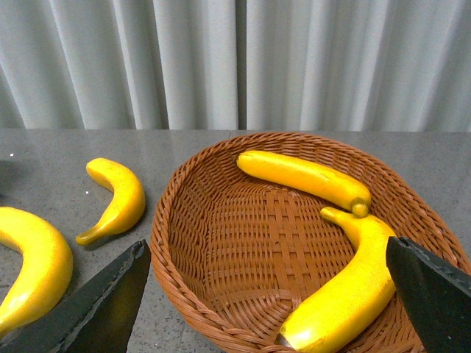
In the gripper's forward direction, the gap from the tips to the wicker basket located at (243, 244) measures 16.5 centimetres.
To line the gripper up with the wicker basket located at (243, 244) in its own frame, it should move 0.1 centimetres to the left and 15.0 centimetres down.
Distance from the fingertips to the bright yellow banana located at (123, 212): 27.7 centimetres.
